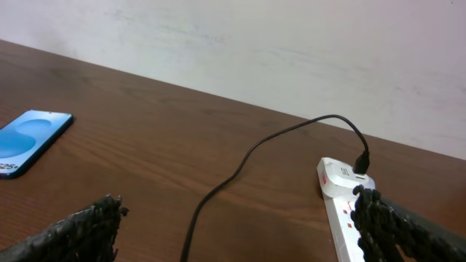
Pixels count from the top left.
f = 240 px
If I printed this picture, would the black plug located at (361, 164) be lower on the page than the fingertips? no
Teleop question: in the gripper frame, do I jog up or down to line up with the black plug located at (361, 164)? down
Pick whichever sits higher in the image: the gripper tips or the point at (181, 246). the gripper tips
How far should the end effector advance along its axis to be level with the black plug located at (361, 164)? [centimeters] 21.1 centimeters
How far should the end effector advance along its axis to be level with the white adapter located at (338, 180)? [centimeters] 19.3 centimeters
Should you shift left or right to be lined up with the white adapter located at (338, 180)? right
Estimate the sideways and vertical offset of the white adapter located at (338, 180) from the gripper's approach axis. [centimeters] right 14.6 centimeters; down 12.6 centimeters
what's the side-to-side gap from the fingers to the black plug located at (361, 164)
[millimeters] right 183 millimeters
